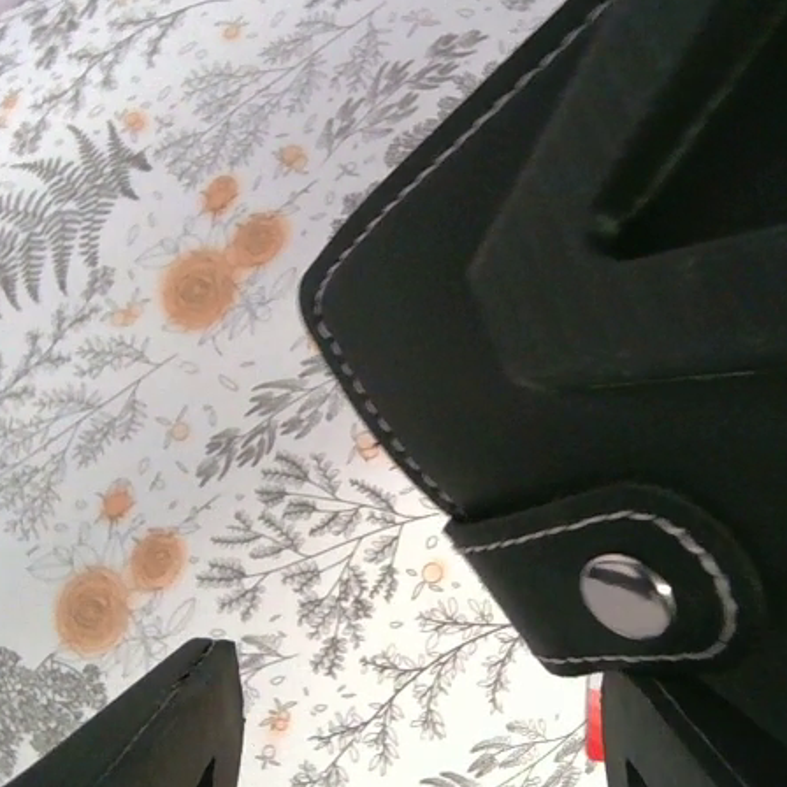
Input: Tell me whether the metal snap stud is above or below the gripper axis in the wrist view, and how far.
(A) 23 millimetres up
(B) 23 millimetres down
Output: A
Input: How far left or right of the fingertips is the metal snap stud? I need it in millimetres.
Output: 19 millimetres to the right
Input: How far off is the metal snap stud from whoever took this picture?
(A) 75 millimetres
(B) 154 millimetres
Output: A
